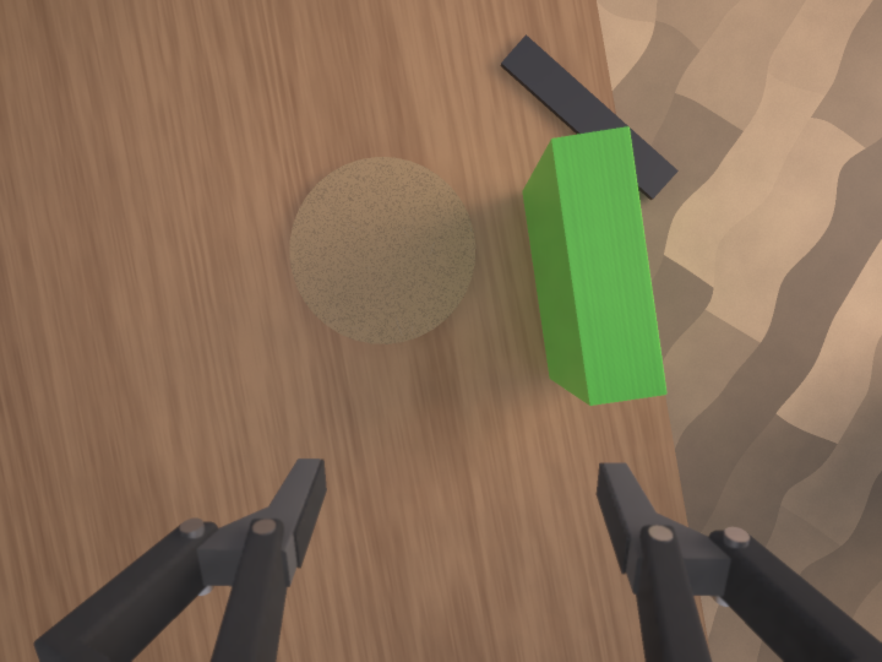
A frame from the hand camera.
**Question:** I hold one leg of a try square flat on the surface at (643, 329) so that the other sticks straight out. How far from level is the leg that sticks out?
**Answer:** 90°

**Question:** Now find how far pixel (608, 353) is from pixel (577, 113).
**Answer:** 6 in

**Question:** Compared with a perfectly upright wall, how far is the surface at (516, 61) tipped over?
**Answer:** 90°

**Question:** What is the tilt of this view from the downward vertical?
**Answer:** 2°

